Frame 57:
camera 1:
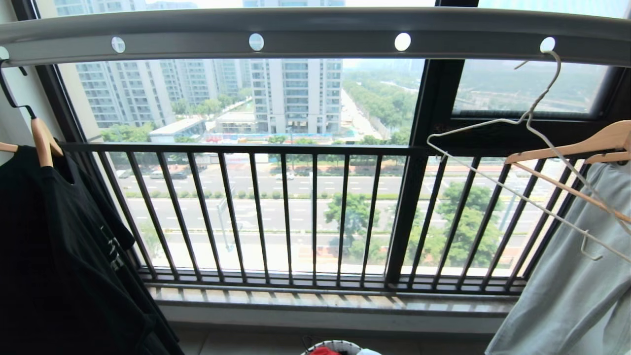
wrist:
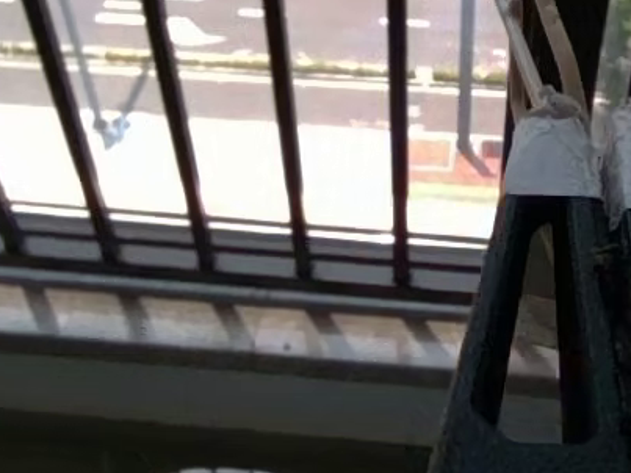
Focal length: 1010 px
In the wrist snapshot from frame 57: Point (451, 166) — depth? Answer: Approx. 123 cm
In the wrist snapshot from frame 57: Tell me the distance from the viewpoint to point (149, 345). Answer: Approx. 137 cm
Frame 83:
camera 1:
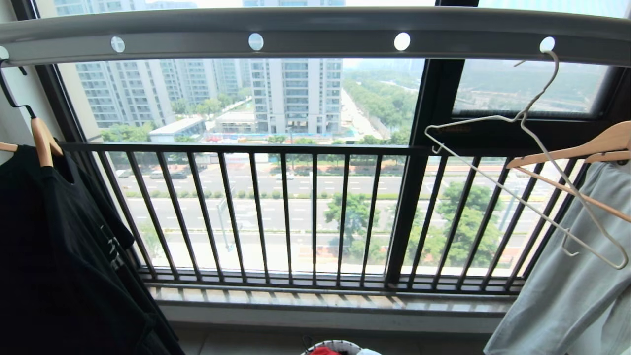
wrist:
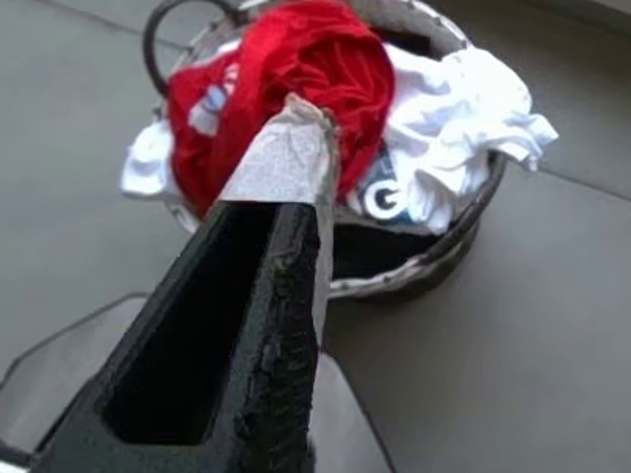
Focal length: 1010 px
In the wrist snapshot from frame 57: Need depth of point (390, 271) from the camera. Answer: Approx. 136 cm
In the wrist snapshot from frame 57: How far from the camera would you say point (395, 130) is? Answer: Approx. 119 cm
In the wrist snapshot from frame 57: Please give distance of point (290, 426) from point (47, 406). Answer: Approx. 34 cm
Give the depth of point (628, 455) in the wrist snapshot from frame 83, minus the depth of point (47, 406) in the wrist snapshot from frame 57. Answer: -26 cm
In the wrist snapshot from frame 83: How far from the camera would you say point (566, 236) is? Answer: Approx. 134 cm
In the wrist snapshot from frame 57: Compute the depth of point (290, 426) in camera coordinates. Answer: Approx. 148 cm
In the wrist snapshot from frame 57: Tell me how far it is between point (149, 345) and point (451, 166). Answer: Approx. 45 cm
